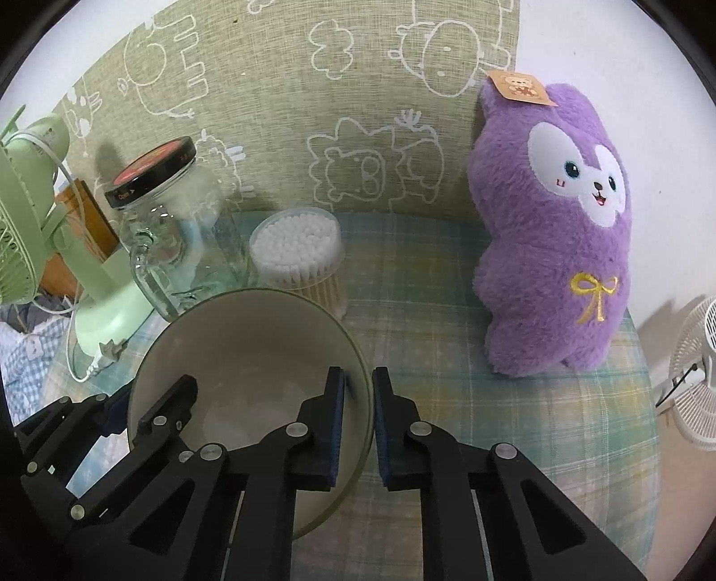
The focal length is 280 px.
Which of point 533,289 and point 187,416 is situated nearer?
point 187,416

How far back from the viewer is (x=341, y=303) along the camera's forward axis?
19.8 cm

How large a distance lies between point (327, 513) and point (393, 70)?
271 millimetres

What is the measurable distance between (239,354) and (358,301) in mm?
102

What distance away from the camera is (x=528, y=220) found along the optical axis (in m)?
0.131

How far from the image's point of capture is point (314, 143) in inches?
8.51

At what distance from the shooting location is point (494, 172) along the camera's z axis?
13.8 cm

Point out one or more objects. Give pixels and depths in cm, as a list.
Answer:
- purple plush toy (559, 233): 11.9 cm
- bowl (251, 357): 15.4 cm

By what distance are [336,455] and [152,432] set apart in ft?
0.279

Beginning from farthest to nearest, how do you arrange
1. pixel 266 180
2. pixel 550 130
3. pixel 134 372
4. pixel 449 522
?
pixel 266 180 → pixel 134 372 → pixel 550 130 → pixel 449 522

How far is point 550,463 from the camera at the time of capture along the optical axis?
0.128m

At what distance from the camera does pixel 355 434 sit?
104mm

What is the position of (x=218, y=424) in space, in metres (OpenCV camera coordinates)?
(-0.082, 0.070, 0.139)

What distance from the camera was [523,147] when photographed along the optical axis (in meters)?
0.119

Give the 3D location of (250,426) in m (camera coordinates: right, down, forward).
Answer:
(-0.063, 0.071, 0.144)

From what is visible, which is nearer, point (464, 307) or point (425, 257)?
point (464, 307)

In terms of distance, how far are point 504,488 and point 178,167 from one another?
0.208 metres

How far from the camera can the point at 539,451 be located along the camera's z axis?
13.5 centimetres
